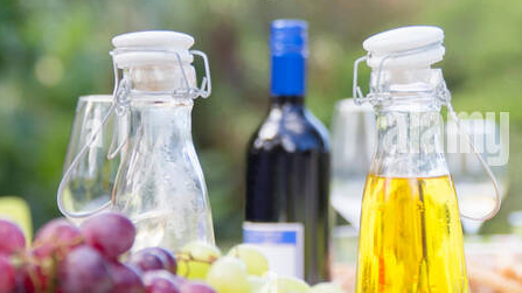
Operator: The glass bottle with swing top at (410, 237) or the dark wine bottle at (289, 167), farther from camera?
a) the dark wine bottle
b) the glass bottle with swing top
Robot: a
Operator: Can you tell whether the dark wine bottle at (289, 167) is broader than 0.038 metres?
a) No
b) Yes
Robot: b
